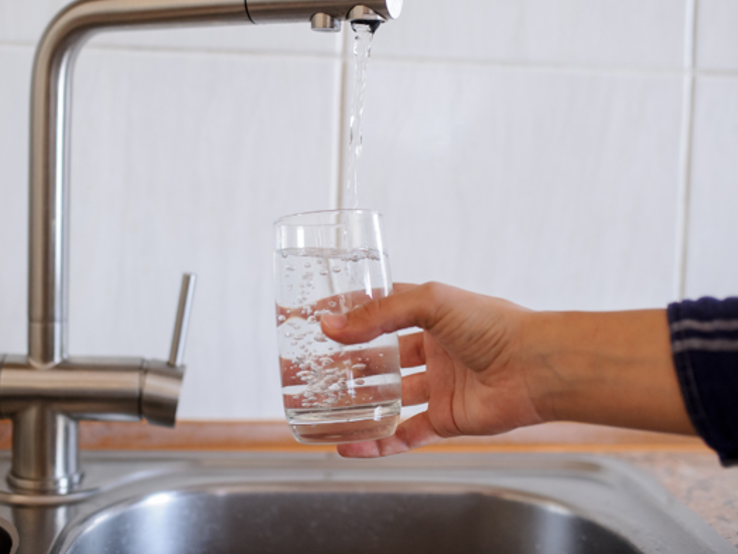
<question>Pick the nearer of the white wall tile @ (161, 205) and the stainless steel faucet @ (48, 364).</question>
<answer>The stainless steel faucet</answer>
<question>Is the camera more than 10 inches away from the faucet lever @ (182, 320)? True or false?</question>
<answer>True</answer>
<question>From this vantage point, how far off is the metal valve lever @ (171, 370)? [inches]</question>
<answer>Approximately 25 inches</answer>
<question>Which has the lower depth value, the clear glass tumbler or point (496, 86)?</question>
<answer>The clear glass tumbler</answer>
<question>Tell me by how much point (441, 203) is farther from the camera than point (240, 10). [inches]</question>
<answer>Approximately 7 inches</answer>
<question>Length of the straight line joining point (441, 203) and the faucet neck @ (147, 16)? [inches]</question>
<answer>Approximately 11 inches</answer>
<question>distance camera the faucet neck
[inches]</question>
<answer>Approximately 23 inches</answer>
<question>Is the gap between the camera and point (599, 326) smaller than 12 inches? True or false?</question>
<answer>False</answer>
